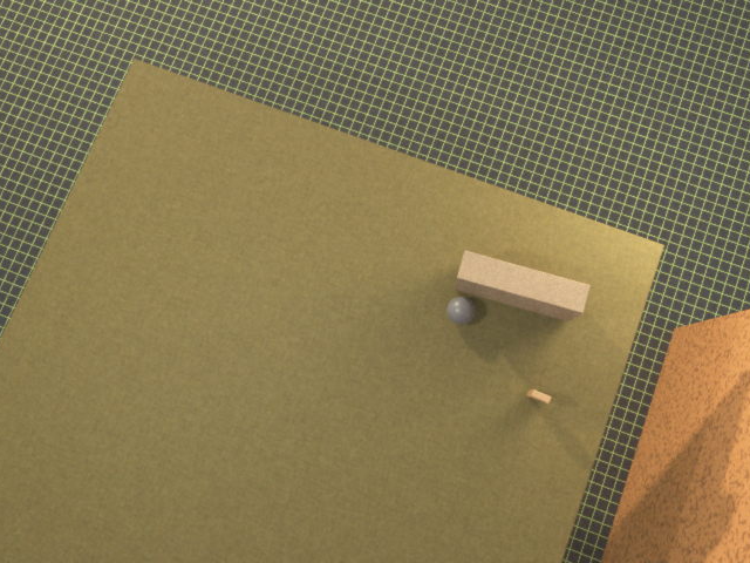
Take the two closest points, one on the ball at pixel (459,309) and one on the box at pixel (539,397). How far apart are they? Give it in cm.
14
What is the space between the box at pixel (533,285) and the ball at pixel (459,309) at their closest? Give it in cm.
1
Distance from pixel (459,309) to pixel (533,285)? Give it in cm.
13
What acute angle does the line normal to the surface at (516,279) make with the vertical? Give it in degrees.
0
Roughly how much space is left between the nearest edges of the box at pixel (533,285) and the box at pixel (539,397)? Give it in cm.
12
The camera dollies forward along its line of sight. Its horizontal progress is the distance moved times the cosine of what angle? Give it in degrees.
79
